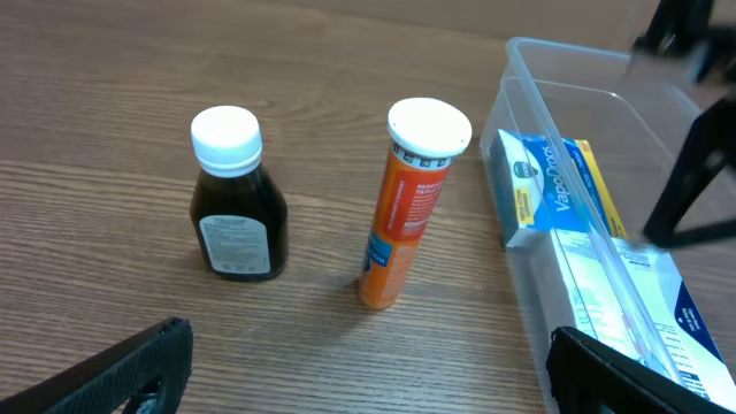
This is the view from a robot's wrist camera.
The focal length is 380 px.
Is the brown bottle situated farther than 9 inches from the tips of the gripper's fingers, straight-line? (yes/no)
=> No
Where is the white cap at (225, 130) vertically in the frame compared to the brown bottle, up or down?
=> Up
Quick one: is the white cap at (225, 130) right or left of the gripper in the frame?
=> Left
right or left: where does the container at (430, 130) have to go to get to the white cap at (225, 130)?
=> Left
